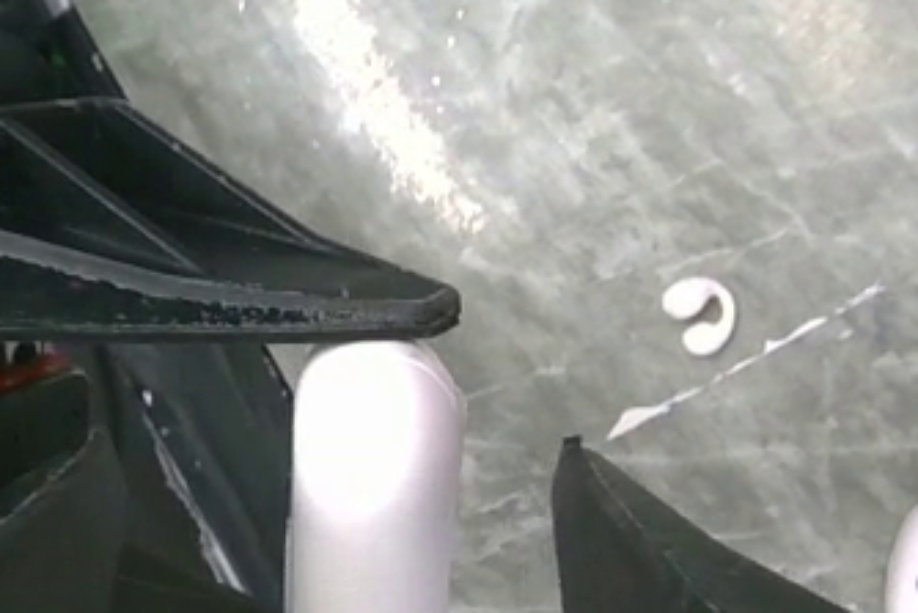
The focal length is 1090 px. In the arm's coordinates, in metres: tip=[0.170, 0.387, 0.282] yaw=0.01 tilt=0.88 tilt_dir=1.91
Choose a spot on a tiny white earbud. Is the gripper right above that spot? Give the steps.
Tiny white earbud: pixel (688, 298)
Going straight down, the gripper lands at: (340, 464)
Error right in the image ≈ 0.022 m
Error up in the image ≈ 0.017 m
Image right, in the arm's axes = (cos(yaw), sin(yaw)) = (cos(0.01), sin(0.01)) = (1.000, 0.010)
Image up, in the arm's axes = (-sin(yaw), cos(yaw)) = (-0.010, 1.000)
Move = error right · image right + error up · image up = 0.022 · (1.000, 0.010) + 0.017 · (-0.010, 1.000) = (0.022, 0.017) m
Goal = tip + move = (0.170, 0.387) + (0.022, 0.017) = (0.192, 0.404) m
Length of the move = √(0.022² + 0.017²) = 0.028 m
Lined up (within 0.02 m)? 0.028 ≥ 0.02, so no
